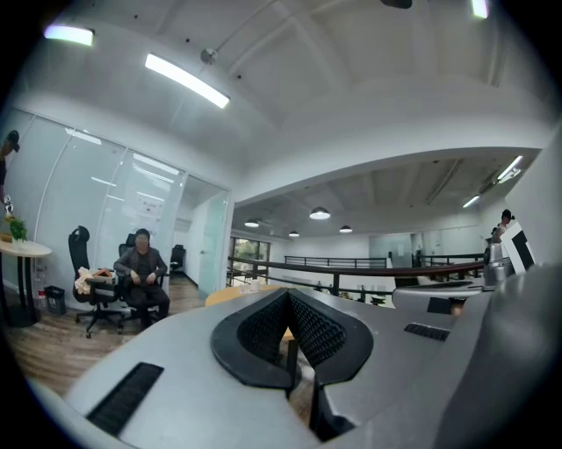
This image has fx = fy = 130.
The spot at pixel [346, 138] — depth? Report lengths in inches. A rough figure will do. 55 inches from the camera.
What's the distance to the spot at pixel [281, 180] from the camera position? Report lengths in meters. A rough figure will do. Roughly 1.96 meters.
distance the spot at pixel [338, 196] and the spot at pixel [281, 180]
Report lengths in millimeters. The distance is about 3563 millimeters.
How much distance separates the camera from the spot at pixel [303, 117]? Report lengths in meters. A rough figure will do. 1.99 meters.
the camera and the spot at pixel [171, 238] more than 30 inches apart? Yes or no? yes
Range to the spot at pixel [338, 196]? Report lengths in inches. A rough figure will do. Depth: 190 inches.
